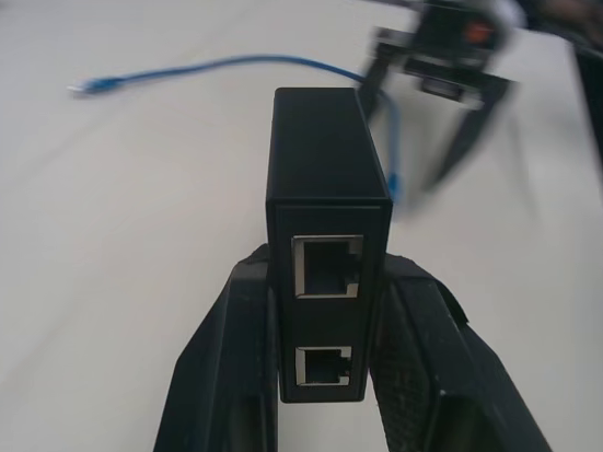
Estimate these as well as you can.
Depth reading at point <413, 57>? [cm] 27.6 centimetres
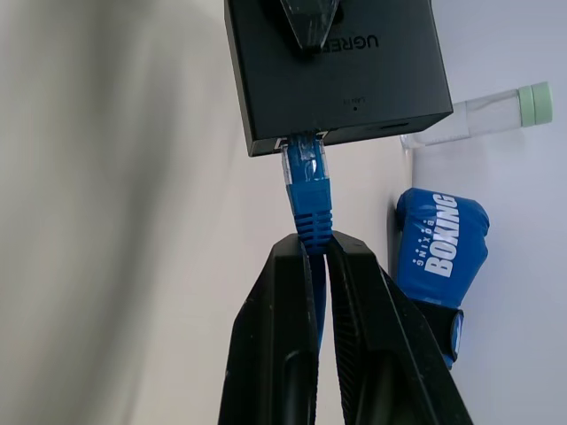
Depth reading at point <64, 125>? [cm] 11.7 centimetres
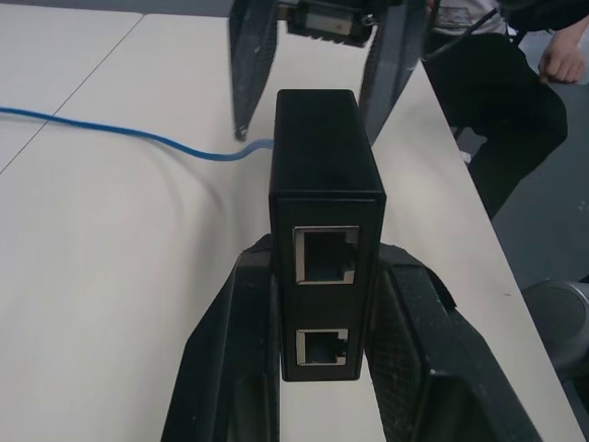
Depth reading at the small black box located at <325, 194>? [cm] 7.0 centimetres
